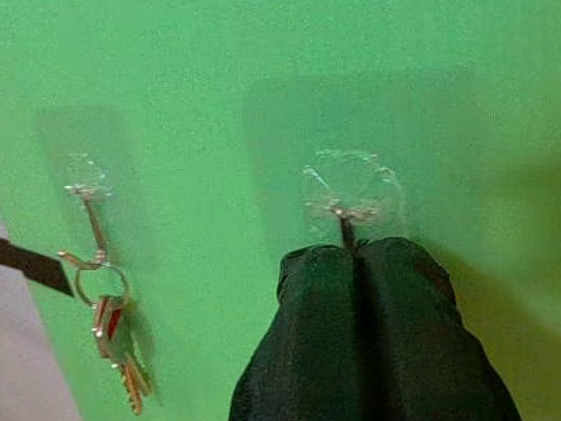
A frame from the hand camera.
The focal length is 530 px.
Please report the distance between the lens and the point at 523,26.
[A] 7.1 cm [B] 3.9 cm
[A]
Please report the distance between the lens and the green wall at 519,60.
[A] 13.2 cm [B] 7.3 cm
[B]
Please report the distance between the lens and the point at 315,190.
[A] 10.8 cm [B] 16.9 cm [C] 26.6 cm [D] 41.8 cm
[A]
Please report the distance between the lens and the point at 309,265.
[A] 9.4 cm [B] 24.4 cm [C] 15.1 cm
[A]
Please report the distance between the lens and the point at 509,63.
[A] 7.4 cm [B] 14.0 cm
[A]
